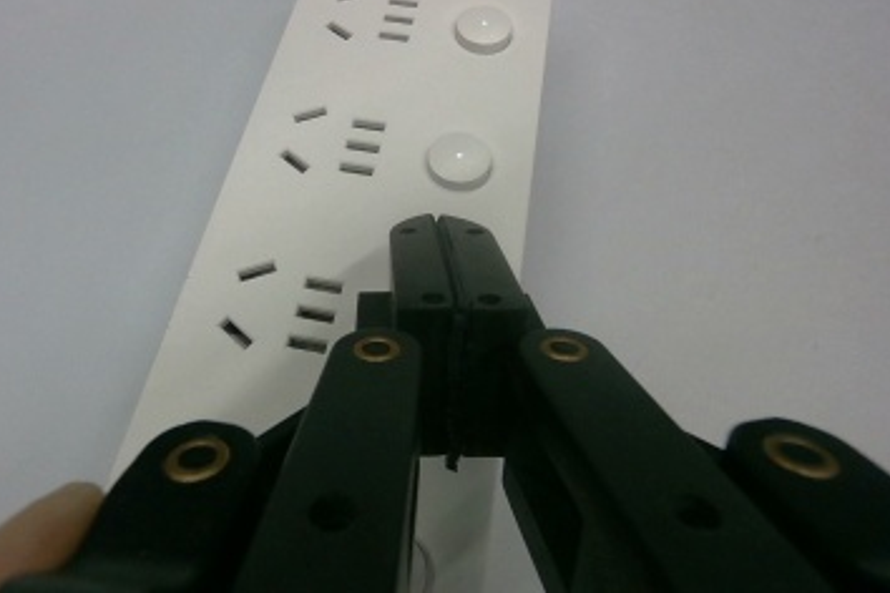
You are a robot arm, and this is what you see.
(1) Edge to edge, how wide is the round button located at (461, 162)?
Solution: 14 millimeters.
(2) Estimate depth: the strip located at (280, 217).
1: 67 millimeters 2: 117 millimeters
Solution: 2
